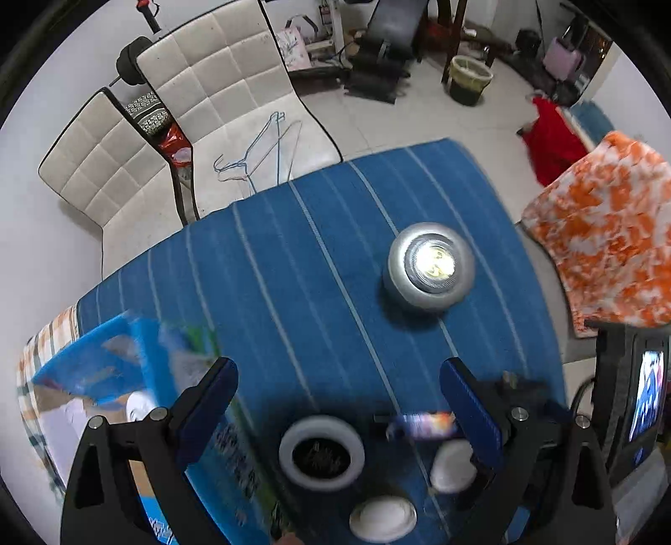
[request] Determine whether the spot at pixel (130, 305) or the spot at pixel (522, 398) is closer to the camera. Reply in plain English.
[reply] The spot at pixel (522, 398), I think.
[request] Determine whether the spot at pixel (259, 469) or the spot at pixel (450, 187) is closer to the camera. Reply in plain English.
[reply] The spot at pixel (259, 469), I think.
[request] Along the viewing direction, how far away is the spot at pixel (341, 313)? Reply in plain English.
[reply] Maybe 8.9 inches.
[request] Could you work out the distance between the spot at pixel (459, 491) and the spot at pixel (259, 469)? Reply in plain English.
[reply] I get 7.9 inches.
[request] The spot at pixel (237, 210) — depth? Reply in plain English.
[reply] 10.1 inches, roughly.
